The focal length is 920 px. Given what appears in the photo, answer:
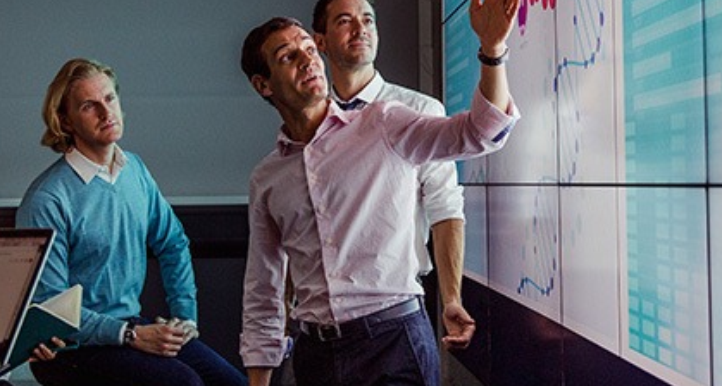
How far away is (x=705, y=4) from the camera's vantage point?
1.53 meters

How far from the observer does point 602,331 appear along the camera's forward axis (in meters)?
2.05

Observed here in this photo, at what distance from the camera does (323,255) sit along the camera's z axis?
2.01m

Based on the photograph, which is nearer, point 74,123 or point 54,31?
point 74,123

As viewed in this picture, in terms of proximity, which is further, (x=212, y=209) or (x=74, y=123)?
(x=212, y=209)

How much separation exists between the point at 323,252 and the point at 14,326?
0.83 m

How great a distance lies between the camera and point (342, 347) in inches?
77.0

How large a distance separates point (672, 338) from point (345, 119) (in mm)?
837

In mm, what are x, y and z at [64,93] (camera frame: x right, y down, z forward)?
(-995, -332, 3075)

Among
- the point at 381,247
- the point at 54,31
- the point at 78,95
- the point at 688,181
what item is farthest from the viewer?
the point at 54,31

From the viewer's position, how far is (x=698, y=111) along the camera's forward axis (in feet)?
5.12

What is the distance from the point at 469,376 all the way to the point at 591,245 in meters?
1.94

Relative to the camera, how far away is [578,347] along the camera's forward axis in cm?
221

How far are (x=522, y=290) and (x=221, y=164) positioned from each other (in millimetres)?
2035

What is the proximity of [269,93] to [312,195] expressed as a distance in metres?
0.32

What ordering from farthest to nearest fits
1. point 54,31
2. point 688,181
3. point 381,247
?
point 54,31 > point 381,247 > point 688,181

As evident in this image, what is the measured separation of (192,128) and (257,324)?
2.25 m

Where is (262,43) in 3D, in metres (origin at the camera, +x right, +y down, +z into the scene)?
(-0.23, -0.35, 2.17)

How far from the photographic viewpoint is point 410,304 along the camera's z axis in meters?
2.00

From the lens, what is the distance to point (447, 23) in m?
3.91

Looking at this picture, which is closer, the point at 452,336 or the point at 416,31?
the point at 452,336

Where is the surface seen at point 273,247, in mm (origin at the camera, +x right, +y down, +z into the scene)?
(-212, 131, 2216)

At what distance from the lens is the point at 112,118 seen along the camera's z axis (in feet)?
10.1
